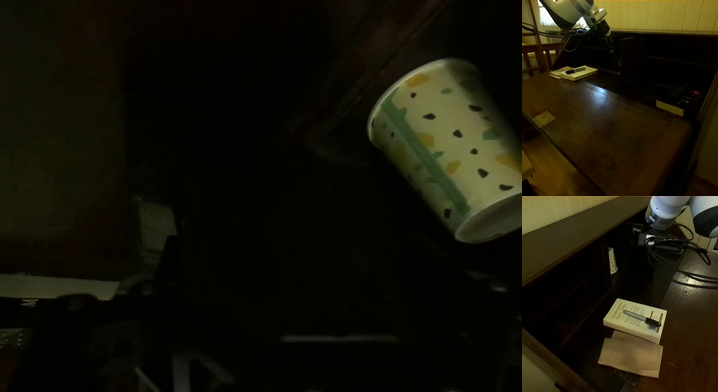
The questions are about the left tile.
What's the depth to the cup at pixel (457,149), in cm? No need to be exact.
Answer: 26
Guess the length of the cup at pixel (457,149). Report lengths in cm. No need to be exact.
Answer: 13
